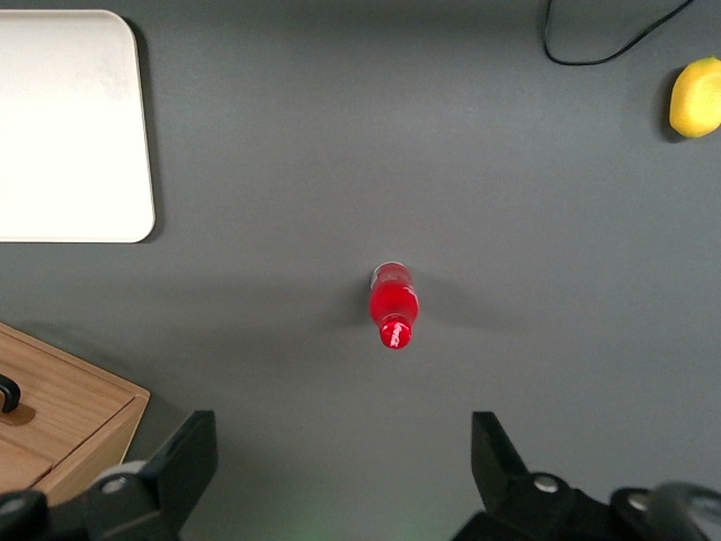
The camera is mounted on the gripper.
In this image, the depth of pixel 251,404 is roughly 0.62 meters.
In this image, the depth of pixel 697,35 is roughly 0.50 meters.
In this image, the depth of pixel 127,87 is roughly 0.52 meters.
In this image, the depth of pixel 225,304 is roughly 0.58 meters.
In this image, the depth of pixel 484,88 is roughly 0.51 meters.
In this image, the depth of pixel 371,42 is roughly 0.50 meters.
